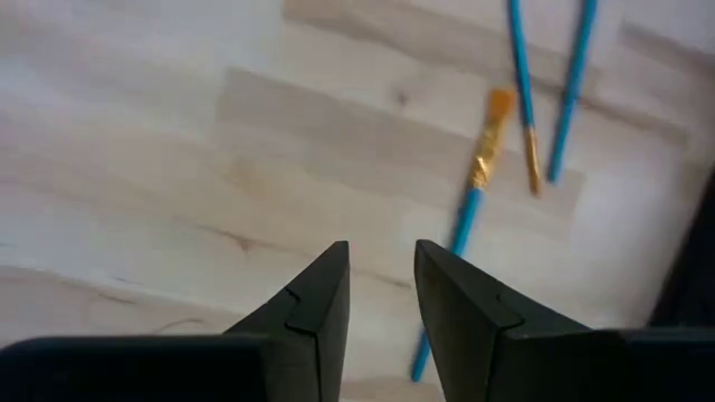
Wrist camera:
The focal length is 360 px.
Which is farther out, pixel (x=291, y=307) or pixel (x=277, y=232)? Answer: pixel (x=277, y=232)
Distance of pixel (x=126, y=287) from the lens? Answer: 205 mm
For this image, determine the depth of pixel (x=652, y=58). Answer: 209 mm
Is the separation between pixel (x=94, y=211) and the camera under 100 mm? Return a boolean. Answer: false
